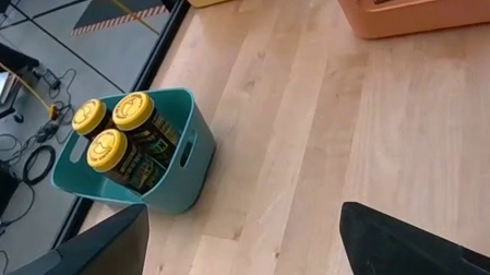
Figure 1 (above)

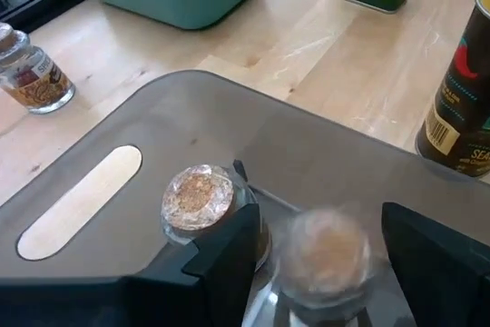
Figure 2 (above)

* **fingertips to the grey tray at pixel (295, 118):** 12 centimetres
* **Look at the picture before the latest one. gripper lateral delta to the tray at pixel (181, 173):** Left 4 centimetres
